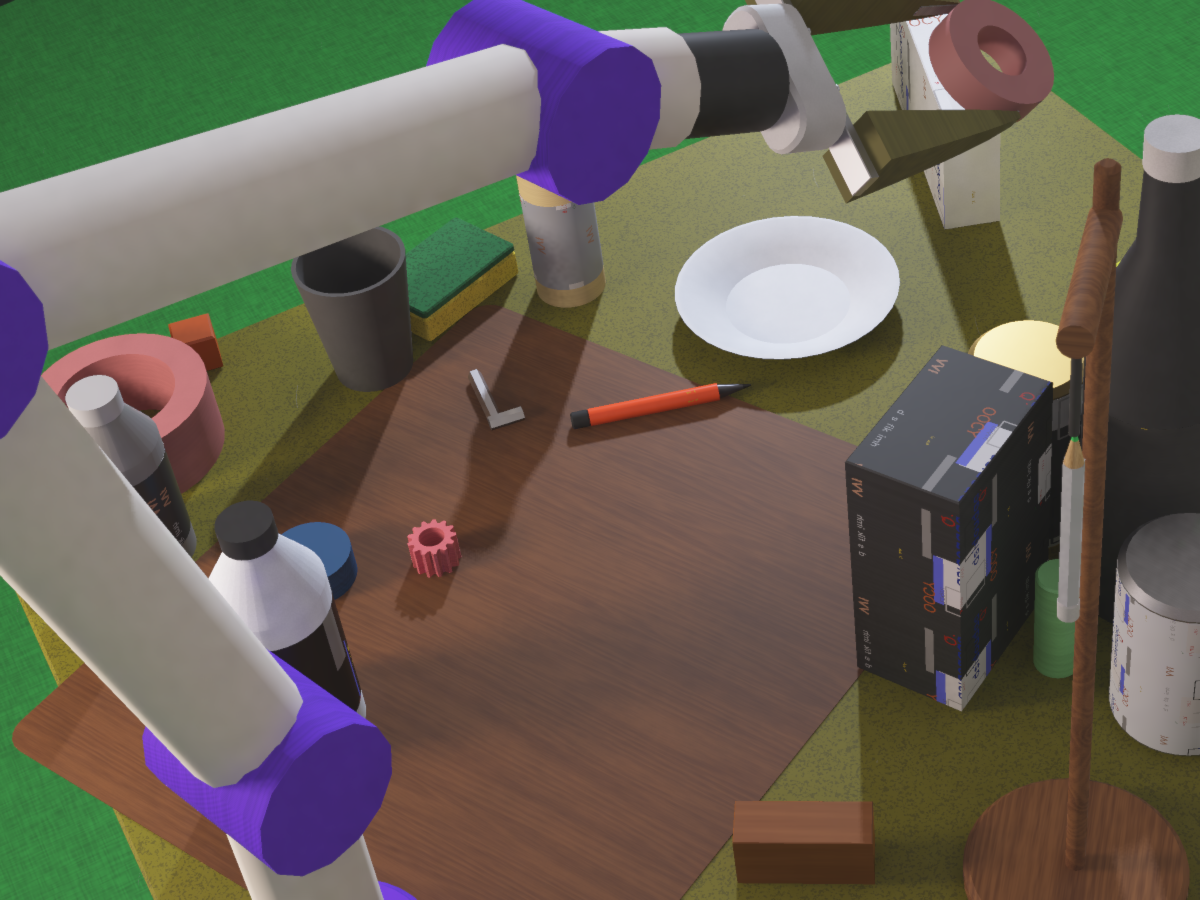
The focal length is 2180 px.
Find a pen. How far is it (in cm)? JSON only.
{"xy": [653, 404], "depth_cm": 134.9}
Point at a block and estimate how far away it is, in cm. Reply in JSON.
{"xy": [199, 339], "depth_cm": 142.2}
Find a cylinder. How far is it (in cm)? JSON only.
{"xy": [1049, 628], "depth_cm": 113.9}
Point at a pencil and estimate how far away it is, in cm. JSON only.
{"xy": [1071, 533], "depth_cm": 78.5}
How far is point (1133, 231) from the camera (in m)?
1.430
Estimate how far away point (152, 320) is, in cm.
303.4
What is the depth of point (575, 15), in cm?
347.8
